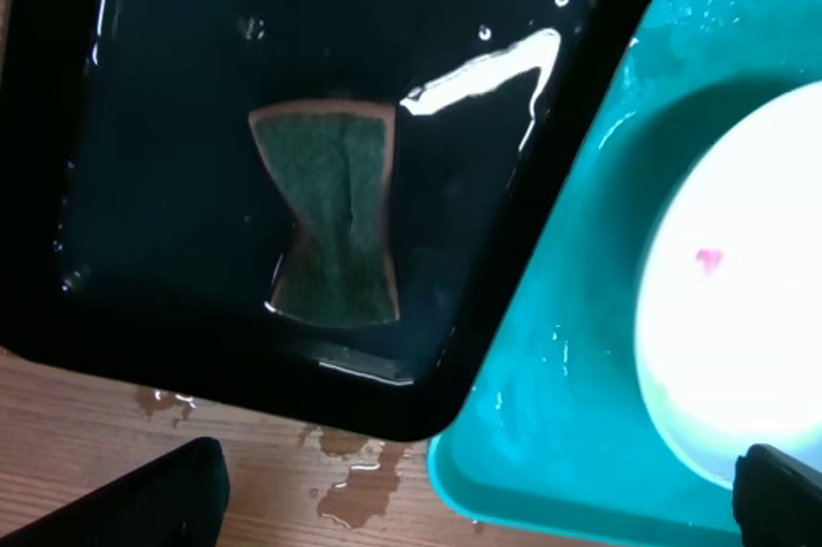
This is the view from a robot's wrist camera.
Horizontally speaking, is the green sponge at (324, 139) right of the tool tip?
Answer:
No.
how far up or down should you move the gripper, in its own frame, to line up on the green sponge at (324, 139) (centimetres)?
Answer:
Up: 3.3 centimetres.
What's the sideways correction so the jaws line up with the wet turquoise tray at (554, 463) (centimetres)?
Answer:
Right: 4.2 centimetres.
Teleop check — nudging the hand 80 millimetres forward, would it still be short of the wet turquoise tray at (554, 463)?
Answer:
Yes.
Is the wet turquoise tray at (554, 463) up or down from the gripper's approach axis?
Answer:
Down.
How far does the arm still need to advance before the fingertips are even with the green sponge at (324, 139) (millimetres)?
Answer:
Approximately 128 millimetres.
